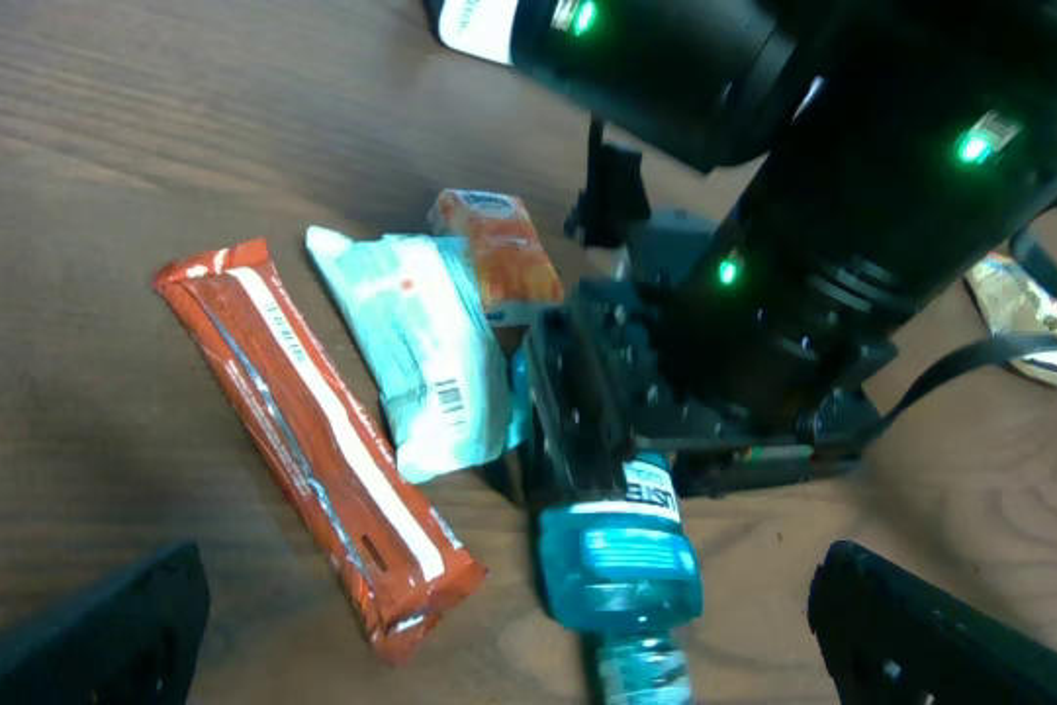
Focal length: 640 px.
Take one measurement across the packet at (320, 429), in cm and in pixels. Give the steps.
Real span ≈ 17.5 cm
Edges: (213, 251), (436, 622)
Apparent span = sqrt((436 - 213)^2 + (622 - 251)^2) = 433 px
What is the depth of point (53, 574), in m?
0.191
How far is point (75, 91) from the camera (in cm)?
29.8
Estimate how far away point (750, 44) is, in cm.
12.7
